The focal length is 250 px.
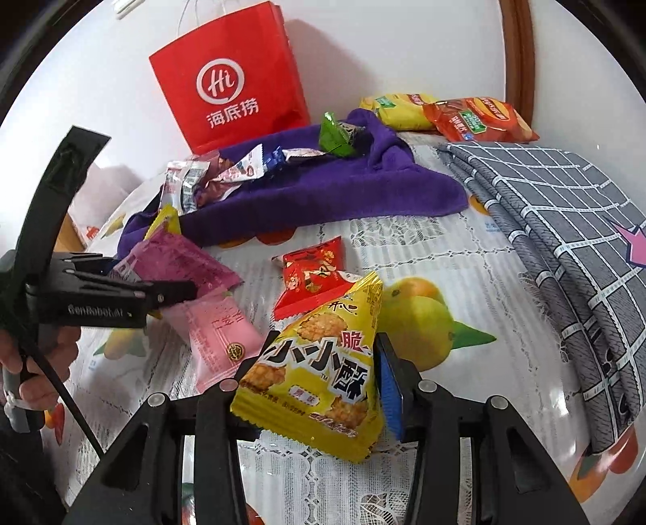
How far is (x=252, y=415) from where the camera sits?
6.5 cm

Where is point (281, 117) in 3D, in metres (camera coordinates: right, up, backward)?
(-0.077, 0.263, -0.352)

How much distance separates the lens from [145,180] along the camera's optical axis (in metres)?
0.525

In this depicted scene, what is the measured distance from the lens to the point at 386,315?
0.144 metres

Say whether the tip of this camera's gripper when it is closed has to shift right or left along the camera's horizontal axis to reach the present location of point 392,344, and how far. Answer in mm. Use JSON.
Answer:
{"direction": "right", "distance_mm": 35}

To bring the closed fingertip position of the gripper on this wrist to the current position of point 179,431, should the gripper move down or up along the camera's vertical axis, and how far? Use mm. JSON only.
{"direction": "down", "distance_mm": 17}

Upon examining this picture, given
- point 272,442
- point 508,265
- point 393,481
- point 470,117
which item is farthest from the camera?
point 470,117

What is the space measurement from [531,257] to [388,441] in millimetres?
154

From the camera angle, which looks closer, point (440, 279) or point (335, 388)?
point (335, 388)

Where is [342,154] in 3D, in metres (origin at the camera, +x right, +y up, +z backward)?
(0.018, 0.147, -0.278)

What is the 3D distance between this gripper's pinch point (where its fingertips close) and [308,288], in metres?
0.033

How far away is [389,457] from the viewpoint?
0.090 metres

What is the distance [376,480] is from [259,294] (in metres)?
0.142

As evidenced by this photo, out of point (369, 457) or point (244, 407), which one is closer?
point (244, 407)

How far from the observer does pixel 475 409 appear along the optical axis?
65 mm

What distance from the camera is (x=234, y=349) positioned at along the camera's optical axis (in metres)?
0.131

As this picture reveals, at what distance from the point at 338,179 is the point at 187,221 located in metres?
0.146

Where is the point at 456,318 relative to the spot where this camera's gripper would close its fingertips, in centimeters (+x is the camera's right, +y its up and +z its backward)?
(7.6, 1.1, -0.4)

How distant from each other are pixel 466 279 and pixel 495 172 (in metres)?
0.111

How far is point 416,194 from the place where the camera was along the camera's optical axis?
7.39 inches

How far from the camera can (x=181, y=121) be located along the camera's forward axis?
1.084 feet

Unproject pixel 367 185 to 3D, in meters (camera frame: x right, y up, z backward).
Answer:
(0.032, 0.071, -0.187)

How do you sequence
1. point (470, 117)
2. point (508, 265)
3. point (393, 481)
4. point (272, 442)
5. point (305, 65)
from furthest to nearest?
point (305, 65) → point (470, 117) → point (508, 265) → point (272, 442) → point (393, 481)

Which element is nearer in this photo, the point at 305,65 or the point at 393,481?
the point at 393,481

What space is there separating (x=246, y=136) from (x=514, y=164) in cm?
41.0

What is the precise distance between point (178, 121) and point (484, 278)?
0.508 m

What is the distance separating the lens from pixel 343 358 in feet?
0.282
